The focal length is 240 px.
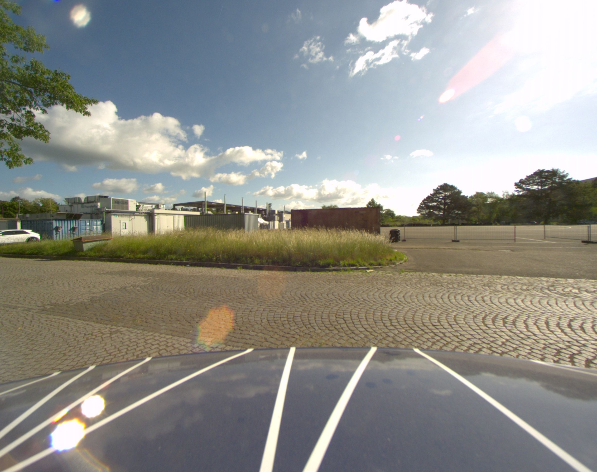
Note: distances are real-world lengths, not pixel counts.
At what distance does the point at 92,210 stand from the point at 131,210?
16.3 ft

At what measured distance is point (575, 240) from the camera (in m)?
18.7

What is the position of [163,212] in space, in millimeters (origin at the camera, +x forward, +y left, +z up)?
(37275, 21312, 3765)

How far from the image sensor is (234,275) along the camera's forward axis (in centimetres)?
861

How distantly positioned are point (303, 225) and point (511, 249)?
1229cm

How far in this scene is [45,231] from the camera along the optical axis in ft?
84.5

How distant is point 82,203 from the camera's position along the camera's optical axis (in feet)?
110

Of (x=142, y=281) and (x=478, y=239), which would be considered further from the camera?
(x=478, y=239)

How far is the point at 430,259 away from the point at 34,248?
76.9 ft

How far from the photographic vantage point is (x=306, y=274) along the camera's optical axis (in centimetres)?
880

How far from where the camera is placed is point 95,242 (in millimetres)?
13660

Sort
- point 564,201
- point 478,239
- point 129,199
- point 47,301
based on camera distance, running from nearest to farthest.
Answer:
point 47,301
point 478,239
point 129,199
point 564,201

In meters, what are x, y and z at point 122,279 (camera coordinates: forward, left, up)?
(7.79, 5.80, -1.41)

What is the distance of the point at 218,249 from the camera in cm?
1122

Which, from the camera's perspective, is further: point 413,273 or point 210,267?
point 210,267

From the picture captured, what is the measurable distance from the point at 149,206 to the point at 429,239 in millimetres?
44045

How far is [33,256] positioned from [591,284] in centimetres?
2545

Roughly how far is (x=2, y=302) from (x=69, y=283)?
1.73 meters

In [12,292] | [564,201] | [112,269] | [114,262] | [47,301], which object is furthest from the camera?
[564,201]

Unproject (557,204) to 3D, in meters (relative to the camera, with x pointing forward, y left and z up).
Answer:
(79.67, -83.99, 10.30)

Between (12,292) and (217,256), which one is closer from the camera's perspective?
(12,292)

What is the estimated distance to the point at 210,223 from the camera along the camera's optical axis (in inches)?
781

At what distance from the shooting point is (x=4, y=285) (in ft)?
23.9
